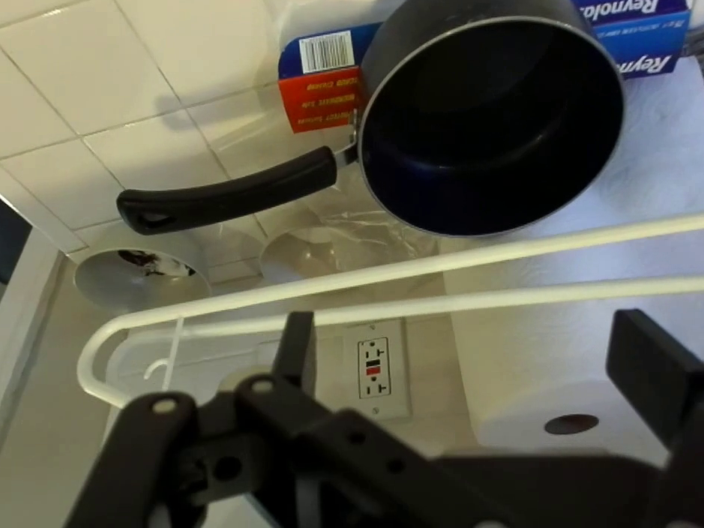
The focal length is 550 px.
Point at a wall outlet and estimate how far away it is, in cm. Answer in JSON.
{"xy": [374, 343], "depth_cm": 61.1}
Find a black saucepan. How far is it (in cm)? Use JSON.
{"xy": [490, 118], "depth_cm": 51.4}
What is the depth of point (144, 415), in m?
0.10
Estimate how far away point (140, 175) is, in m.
0.58
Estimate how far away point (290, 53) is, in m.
0.44
